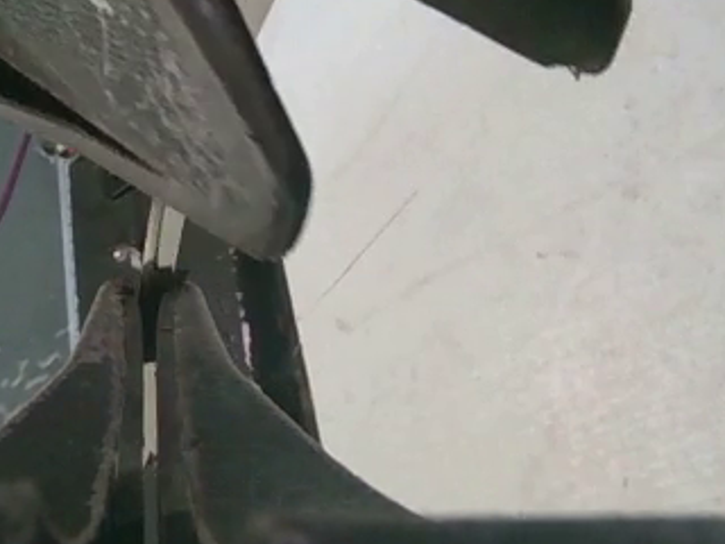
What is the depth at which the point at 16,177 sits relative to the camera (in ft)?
1.97

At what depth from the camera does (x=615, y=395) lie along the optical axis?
32.8cm

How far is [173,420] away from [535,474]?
0.26 m

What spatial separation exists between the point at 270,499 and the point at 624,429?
0.27 meters

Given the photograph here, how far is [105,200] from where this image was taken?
1.729ft

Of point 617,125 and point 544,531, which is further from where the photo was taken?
point 617,125

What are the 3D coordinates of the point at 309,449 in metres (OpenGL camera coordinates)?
(-0.005, -0.015, -0.084)

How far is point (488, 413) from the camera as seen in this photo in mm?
355

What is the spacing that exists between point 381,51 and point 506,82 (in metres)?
0.07

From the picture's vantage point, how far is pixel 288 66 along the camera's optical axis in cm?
45.7

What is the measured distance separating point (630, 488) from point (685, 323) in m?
0.05

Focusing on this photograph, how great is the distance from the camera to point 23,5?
111 mm

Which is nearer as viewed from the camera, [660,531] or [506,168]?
[660,531]

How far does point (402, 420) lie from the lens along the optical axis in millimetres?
377

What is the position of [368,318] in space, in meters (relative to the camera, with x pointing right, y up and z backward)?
(0.000, -0.018, -0.397)

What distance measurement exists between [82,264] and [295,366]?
6.87 inches

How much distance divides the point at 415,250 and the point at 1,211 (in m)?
0.33

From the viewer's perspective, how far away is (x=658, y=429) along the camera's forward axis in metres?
0.32

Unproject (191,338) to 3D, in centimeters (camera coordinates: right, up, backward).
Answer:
(-2.0, -0.8, -11.2)

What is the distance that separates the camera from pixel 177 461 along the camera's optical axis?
80mm
